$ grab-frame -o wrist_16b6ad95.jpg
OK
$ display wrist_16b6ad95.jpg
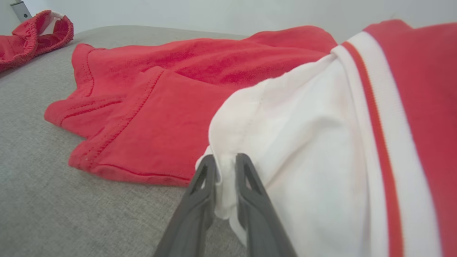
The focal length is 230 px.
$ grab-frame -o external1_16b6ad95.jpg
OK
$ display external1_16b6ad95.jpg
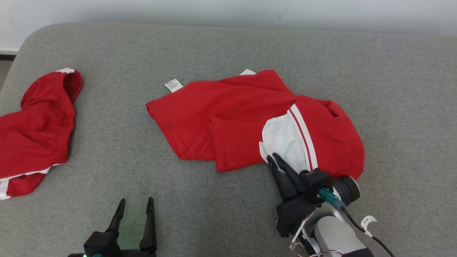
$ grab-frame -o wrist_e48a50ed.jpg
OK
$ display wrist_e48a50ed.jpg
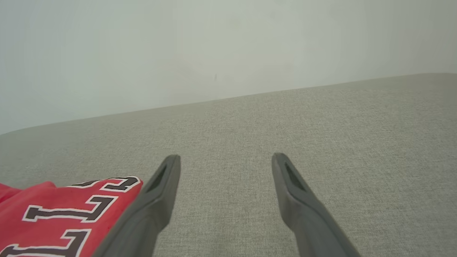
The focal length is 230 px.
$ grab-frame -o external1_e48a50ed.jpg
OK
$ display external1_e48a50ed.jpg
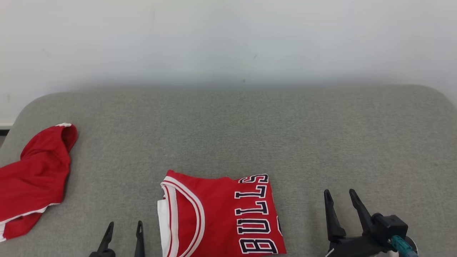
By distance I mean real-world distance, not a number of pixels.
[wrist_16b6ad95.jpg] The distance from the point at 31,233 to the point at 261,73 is 173 mm.
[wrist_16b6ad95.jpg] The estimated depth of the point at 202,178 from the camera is 89 mm.
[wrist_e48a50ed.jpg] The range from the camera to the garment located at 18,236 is 164 mm.
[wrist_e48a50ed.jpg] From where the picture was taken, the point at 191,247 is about 169 mm away.
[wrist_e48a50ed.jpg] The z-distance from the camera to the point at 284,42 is 549 mm.
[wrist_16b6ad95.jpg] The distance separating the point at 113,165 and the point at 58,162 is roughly 56 mm.
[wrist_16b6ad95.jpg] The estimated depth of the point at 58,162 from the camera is 151 mm.
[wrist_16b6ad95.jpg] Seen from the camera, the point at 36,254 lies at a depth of 107 mm.
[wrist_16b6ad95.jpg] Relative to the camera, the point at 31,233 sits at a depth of 116 mm.
